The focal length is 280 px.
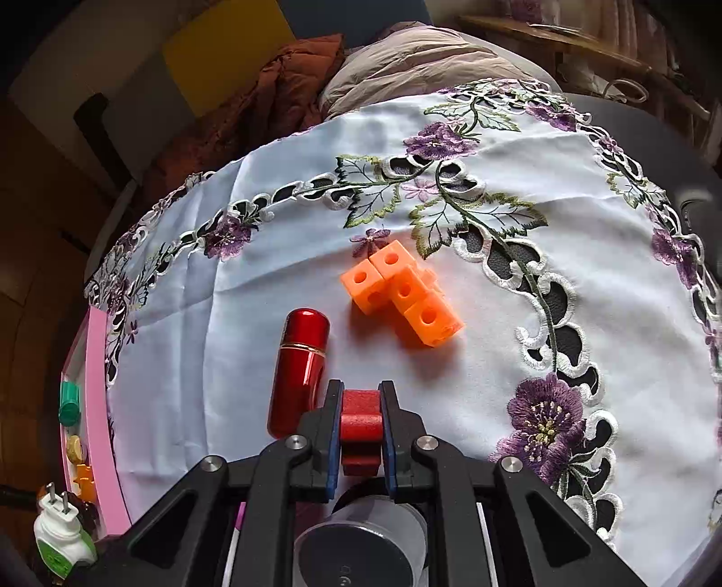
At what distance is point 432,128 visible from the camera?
0.211 m

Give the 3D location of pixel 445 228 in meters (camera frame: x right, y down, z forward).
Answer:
(0.055, -0.057, 0.167)

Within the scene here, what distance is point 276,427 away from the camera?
0.128m

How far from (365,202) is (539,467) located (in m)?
0.204

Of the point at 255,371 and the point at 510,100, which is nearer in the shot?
the point at 255,371

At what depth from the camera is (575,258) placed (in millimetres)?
132

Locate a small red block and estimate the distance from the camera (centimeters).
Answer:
[360, 418], 9.6 centimeters

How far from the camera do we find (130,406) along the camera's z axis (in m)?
0.192

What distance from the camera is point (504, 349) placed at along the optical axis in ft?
0.426

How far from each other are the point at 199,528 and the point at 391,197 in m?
0.212

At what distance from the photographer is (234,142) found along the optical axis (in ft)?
1.466

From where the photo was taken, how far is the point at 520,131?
0.185 m

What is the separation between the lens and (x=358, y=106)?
34.0 centimetres

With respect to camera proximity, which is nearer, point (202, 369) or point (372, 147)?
point (202, 369)

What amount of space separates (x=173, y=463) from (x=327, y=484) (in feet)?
0.574

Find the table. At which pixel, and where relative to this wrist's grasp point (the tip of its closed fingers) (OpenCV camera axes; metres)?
[564,289], offset (0.118, -0.052, -0.001)

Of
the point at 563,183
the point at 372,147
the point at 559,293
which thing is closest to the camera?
the point at 559,293

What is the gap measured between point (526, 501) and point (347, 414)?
0.069 meters

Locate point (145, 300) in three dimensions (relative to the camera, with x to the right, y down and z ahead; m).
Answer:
(-0.236, -0.017, 0.240)
